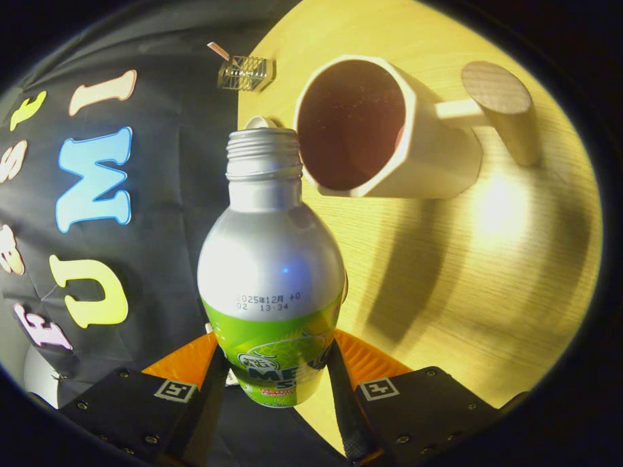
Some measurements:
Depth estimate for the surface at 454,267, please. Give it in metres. about 0.165 metres
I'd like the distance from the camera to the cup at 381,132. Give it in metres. about 0.164 metres
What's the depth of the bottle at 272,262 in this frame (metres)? about 0.074 metres
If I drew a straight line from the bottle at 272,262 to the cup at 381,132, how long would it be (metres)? about 0.159 metres
